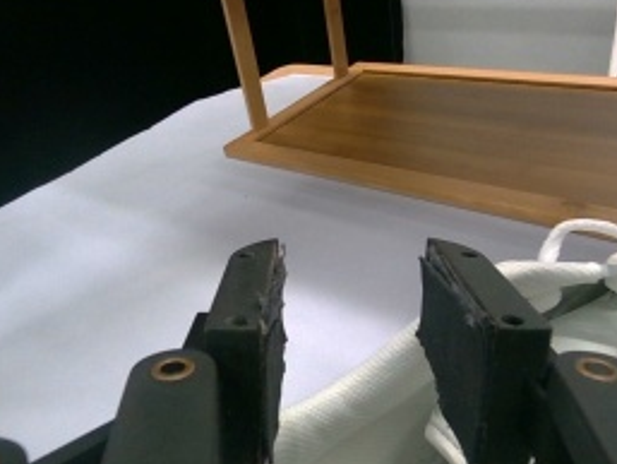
[request] Based on this photo, what's the distance between the tabletop near (99, 277) and the spot at (87, 169)? It may not be in the frame, in which case answer can't see it.
[reply] 201 millimetres.
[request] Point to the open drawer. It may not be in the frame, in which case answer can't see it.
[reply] can't see it
